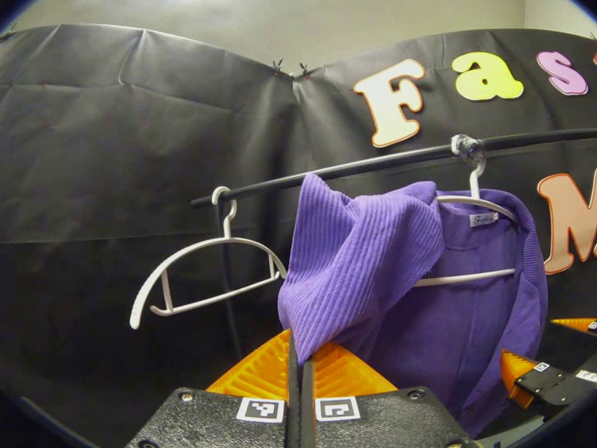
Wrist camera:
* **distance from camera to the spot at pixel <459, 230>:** 9.6 in
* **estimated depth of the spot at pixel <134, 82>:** 16.6 in
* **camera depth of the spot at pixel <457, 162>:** 23.1 in
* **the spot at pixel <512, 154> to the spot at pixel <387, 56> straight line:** 24.4 in
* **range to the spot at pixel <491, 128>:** 20.0 in
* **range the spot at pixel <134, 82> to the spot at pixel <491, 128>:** 37.1 in
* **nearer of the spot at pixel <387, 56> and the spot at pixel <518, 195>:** the spot at pixel <518, 195>
